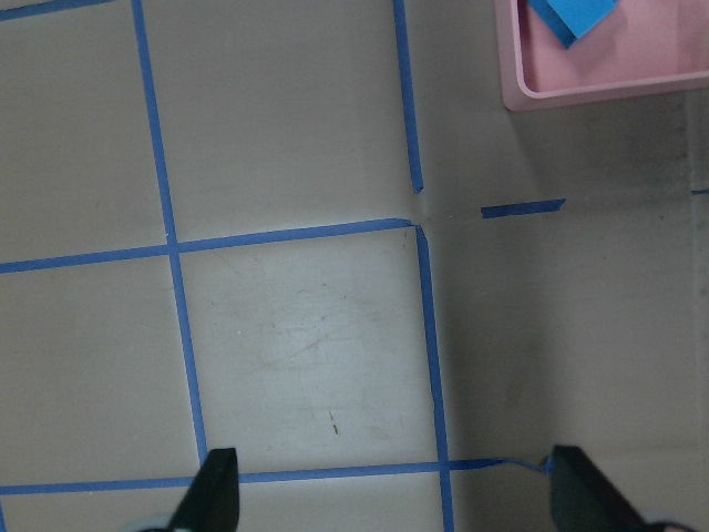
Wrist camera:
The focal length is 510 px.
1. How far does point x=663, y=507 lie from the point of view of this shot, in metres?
0.484 metres
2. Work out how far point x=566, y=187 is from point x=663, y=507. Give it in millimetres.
316 millimetres
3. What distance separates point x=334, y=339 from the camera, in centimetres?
49.5 centimetres
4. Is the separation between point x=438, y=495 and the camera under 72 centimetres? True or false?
true
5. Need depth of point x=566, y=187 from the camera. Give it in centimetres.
46.0 centimetres
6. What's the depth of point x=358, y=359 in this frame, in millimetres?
496 millimetres
